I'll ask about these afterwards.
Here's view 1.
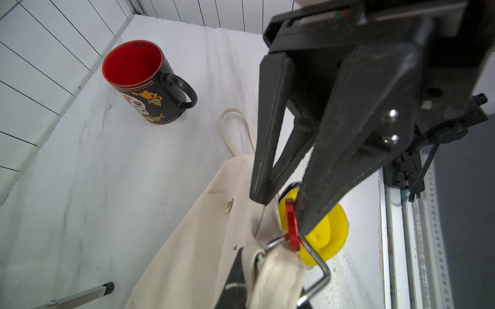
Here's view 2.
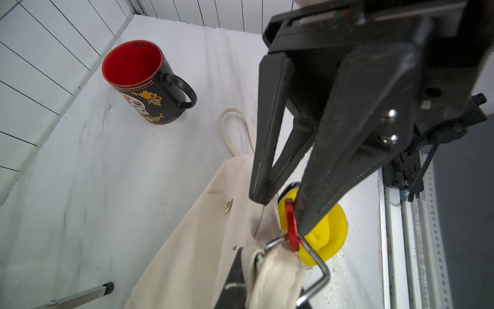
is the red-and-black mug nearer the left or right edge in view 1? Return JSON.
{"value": "left"}
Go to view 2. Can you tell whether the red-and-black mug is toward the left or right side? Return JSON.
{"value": "left"}
